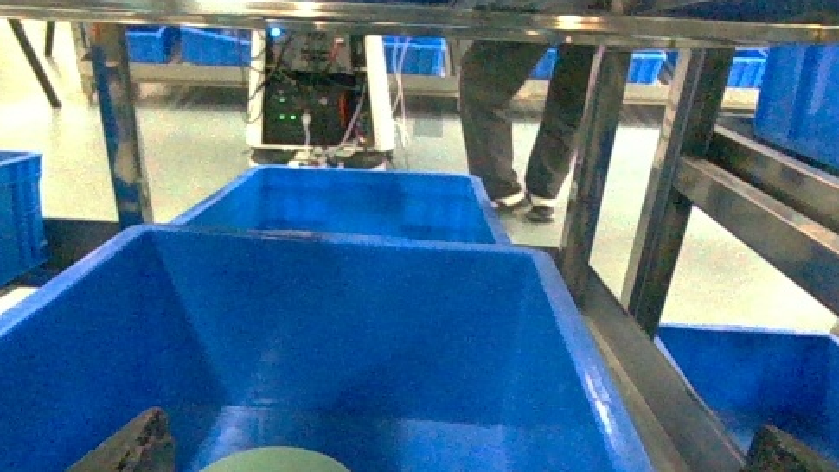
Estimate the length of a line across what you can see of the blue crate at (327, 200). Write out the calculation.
True span ≈ 32.1 cm
Opposite edges: (211, 195), (491, 209)
Span in the image = √((491 - 211)² + (209 - 195)²) = 280 px
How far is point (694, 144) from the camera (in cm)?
87.4
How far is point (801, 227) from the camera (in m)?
0.614
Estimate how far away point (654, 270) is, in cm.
95.9
